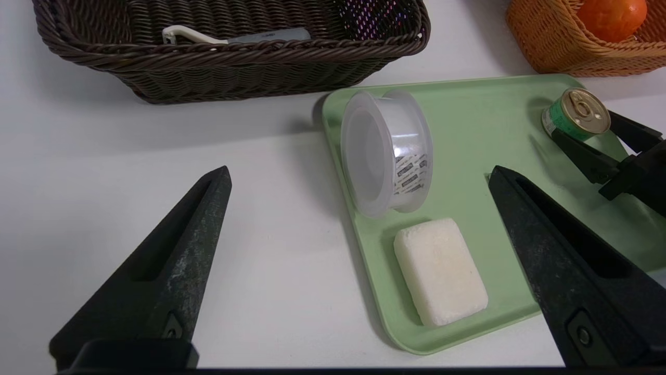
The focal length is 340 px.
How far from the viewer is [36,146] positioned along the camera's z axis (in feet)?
0.939

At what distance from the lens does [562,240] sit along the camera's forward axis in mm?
81

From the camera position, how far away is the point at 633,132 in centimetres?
39.3

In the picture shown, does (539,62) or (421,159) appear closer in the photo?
(421,159)

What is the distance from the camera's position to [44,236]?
0.261 meters

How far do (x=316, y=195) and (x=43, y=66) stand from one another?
28.5 centimetres

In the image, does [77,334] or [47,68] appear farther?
[47,68]

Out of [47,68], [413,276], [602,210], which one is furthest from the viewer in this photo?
[602,210]

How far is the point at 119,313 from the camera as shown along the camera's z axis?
64mm

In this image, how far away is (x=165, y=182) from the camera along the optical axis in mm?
297

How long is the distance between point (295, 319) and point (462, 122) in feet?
0.938

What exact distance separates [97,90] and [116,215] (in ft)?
0.426

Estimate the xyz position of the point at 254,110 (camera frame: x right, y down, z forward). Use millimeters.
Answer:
(-77, -77, 345)

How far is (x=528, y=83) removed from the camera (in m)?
0.444

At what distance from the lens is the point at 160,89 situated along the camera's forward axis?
288mm

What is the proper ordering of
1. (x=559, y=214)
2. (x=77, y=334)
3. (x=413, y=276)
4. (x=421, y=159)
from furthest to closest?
(x=413, y=276) → (x=421, y=159) → (x=559, y=214) → (x=77, y=334)

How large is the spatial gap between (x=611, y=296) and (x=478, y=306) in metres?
0.238

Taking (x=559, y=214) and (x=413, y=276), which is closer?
(x=559, y=214)

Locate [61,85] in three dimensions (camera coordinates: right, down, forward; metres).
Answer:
(-0.252, -0.094, 0.312)

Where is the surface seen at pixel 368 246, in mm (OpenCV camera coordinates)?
(36, 56, 310)

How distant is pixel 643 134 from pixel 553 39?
153 millimetres

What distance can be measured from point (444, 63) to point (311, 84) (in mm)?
194

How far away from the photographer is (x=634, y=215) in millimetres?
394
